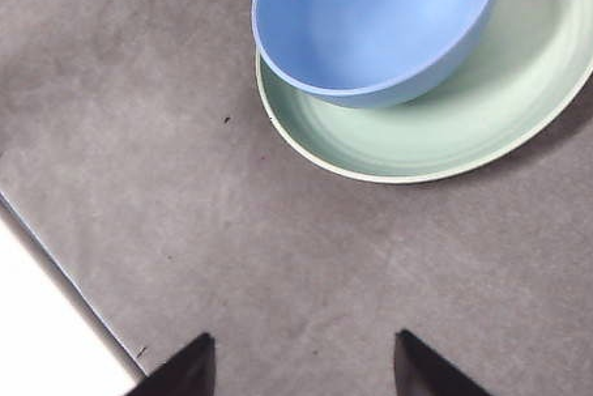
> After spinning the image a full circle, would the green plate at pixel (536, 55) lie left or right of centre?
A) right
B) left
A) right
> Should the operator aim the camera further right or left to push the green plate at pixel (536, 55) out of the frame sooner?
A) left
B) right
A) left
